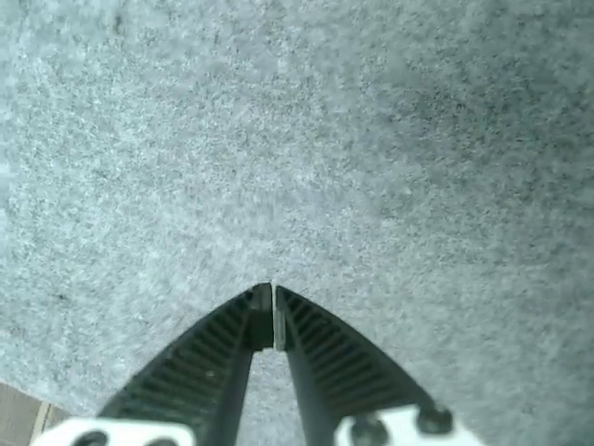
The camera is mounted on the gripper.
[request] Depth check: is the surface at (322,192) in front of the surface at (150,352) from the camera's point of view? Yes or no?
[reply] yes
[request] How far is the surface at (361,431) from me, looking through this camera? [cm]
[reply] 7.5 cm
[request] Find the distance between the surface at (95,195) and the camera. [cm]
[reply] 23.3 cm
